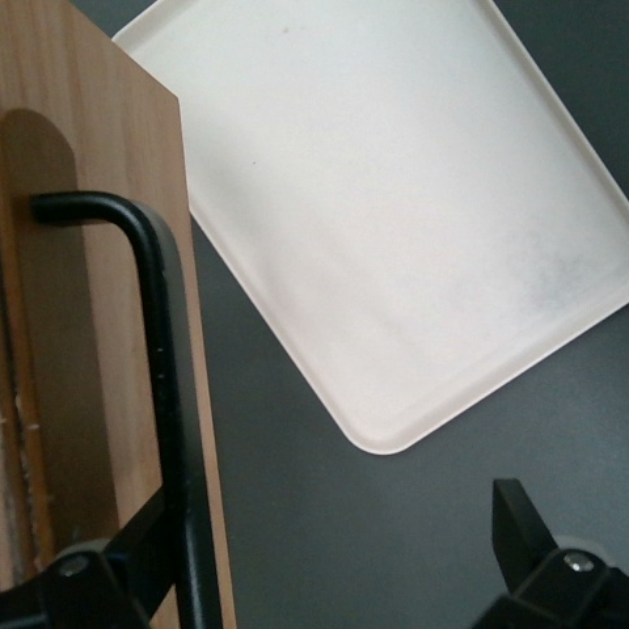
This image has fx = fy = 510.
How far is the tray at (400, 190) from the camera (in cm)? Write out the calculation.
True size ~ 26.9 cm
Edges: (228, 264), (529, 59)
Size in the image = sqrt((529 - 228)**2 + (264 - 59)**2) = 364 px
Distance from the camera = focal length * true size / size in the image = 510 * 26.9 / 364 = 37.7 cm
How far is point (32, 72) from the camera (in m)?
0.142
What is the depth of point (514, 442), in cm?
38.9
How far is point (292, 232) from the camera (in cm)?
38.5
